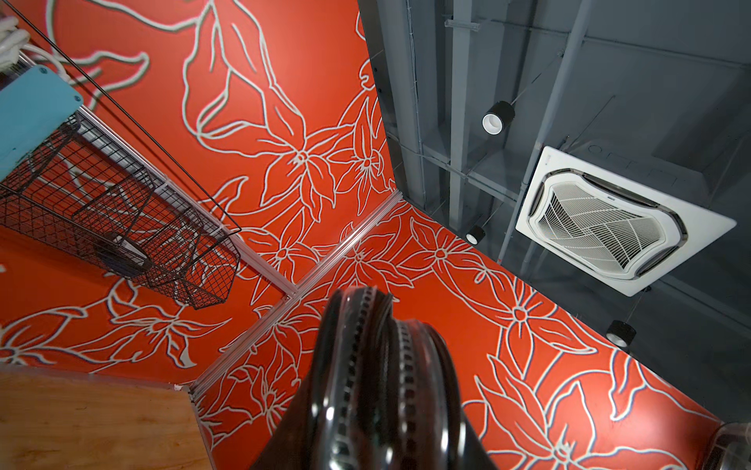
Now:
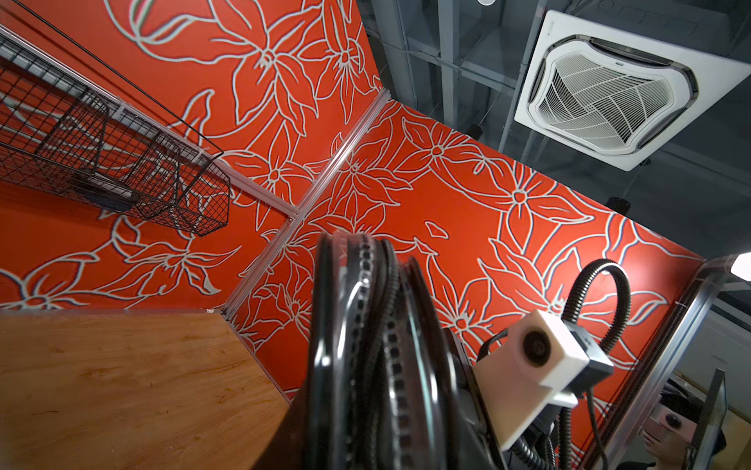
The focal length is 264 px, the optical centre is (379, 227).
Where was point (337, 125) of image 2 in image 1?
[350, 215]
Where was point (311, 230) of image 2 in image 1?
[306, 312]
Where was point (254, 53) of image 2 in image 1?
[290, 152]
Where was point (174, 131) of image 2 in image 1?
[202, 207]
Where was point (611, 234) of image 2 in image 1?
[616, 373]
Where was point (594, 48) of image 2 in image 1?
[587, 182]
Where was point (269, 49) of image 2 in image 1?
[304, 151]
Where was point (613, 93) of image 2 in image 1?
[608, 222]
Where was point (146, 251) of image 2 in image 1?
[135, 312]
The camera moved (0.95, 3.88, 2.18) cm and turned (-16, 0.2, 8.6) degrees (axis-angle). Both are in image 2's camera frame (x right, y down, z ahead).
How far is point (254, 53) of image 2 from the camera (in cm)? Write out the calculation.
Match in image 1: (290, 152)
Lens distortion: small, but non-square pixels can throw off triangulation
Depth by eye: about 58.0 cm
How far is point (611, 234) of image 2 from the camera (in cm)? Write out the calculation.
Match in image 1: (616, 373)
Lens distortion: small, but non-square pixels can throw off triangulation
Depth by eye: about 69.8 cm
